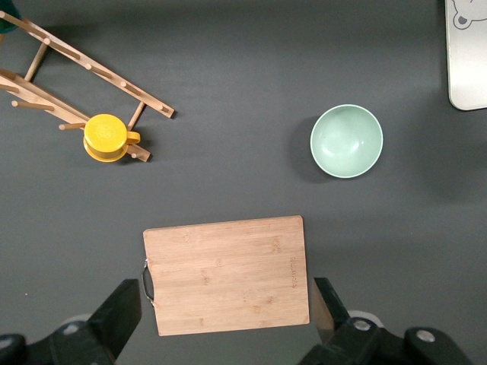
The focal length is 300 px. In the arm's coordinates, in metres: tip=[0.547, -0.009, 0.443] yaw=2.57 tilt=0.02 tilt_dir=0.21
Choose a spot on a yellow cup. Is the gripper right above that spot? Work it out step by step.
Yellow cup: pixel (107, 140)
Spot straight below the gripper: (244, 193)
Gap right in the image ≈ -0.225 m
Gap up in the image ≈ 0.108 m
Image right, in the arm's axes = (cos(yaw), sin(yaw)) = (cos(2.57), sin(2.57)) = (-0.841, 0.541)
Image up, in the arm's axes = (-sin(yaw), cos(yaw)) = (-0.541, -0.841)
Move = gap right · image right + gap up · image up = -0.225 · (-0.841, 0.541) + 0.108 · (-0.541, -0.841) = (0.131, -0.213) m
Target = tip + move = (0.547, -0.009) + (0.131, -0.213) = (0.678, -0.222) m
Distance to move = √(0.131² + (-0.213)²) = 0.250 m
Lined up (within 0.02 m)? 0.250 ≥ 0.02, so no
